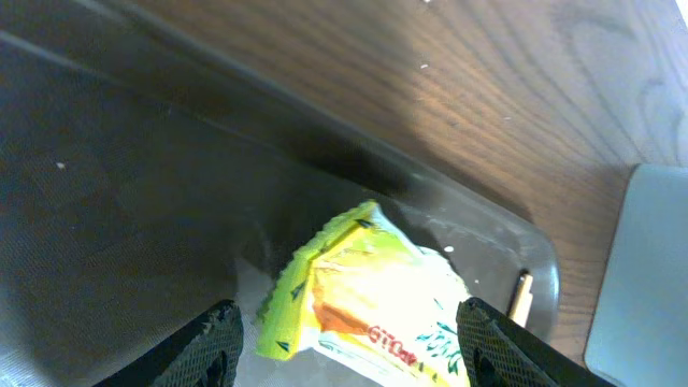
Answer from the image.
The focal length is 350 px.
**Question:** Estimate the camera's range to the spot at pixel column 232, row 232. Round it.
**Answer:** 10 centimetres

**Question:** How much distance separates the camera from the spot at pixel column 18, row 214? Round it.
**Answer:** 8 centimetres

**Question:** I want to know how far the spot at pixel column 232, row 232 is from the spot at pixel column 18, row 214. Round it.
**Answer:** 5 centimetres

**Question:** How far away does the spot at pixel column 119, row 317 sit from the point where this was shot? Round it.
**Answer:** 9 centimetres

